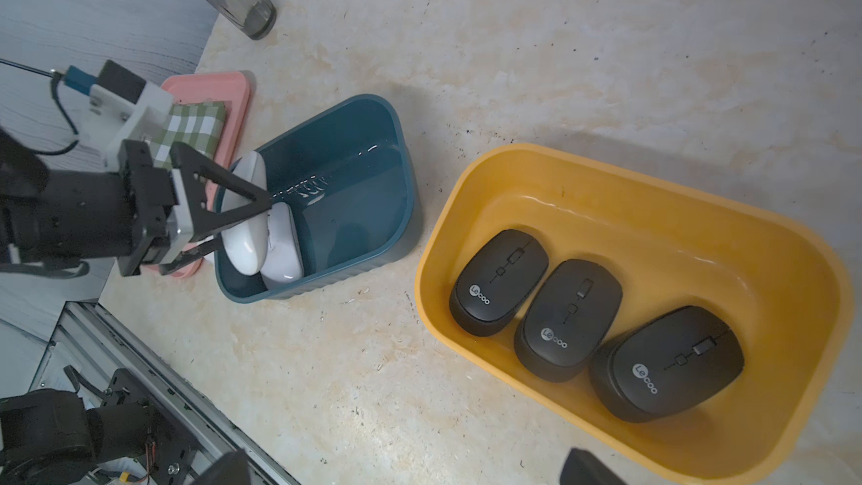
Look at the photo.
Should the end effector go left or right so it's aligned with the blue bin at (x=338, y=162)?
left
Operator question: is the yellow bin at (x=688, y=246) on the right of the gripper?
Yes
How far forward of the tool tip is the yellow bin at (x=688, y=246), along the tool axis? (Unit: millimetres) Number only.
175
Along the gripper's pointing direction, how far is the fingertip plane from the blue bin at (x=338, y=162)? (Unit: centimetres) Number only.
34.9
